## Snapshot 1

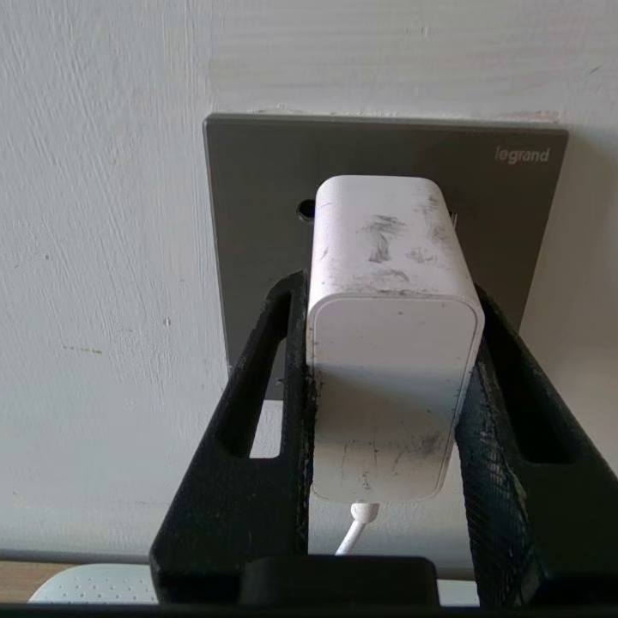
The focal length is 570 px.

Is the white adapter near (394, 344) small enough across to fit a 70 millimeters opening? Yes
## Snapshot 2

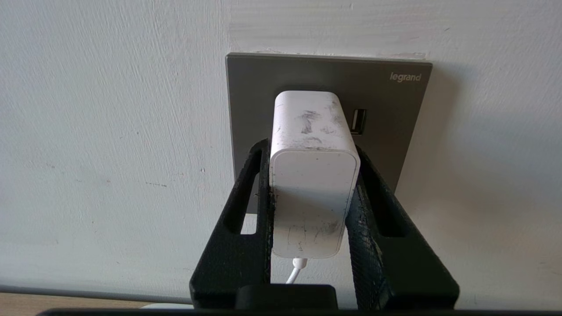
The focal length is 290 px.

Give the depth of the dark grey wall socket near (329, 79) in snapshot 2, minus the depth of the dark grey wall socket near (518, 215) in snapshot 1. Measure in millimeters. -20 millimeters
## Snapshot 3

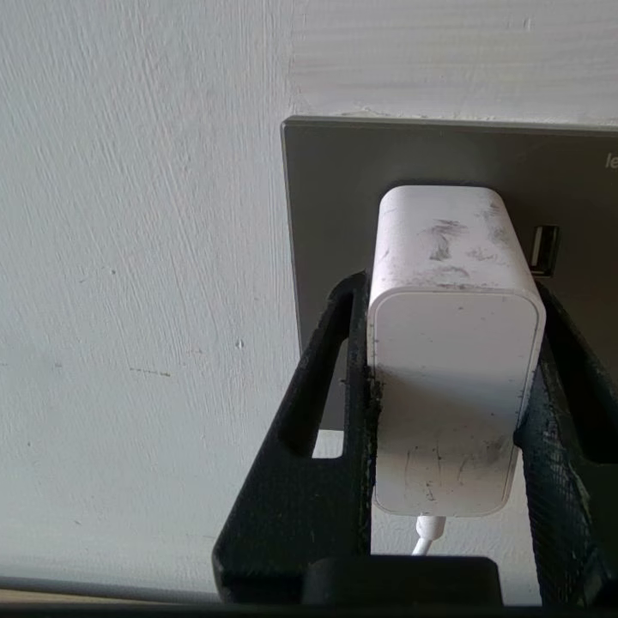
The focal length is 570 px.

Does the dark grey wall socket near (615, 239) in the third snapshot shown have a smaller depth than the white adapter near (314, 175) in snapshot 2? No
